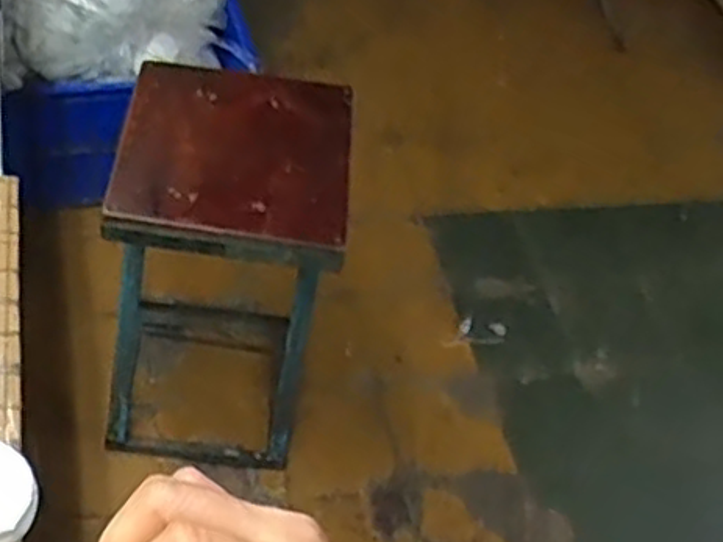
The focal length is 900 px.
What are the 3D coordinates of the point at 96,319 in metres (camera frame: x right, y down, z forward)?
(-0.512, 0.092, 1.683)

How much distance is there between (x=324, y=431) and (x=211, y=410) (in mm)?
221

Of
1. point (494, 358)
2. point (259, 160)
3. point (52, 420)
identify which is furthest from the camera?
point (494, 358)

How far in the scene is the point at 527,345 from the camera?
1.895 m

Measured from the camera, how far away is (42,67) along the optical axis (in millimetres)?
1568

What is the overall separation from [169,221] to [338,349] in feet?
2.164

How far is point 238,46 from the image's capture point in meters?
1.767

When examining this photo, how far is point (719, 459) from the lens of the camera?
1812mm

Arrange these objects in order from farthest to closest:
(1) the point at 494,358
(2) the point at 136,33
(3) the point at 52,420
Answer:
1. (1) the point at 494,358
2. (2) the point at 136,33
3. (3) the point at 52,420

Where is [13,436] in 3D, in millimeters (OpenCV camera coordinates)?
(-254, 121, 621)

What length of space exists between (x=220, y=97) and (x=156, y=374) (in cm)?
58.7

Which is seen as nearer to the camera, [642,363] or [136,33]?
[136,33]

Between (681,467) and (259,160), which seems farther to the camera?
(681,467)

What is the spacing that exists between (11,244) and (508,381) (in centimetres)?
128.1

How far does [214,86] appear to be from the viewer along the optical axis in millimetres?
1268

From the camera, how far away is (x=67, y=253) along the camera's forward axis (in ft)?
5.519

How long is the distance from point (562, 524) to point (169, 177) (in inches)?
36.96

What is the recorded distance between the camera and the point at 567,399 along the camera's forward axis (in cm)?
184.9

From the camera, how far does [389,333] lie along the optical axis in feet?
5.788

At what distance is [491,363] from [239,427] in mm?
522

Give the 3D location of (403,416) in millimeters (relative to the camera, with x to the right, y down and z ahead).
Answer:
(73, 271, 1701)

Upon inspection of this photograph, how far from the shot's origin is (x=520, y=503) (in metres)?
1.620

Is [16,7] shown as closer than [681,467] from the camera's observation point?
Yes
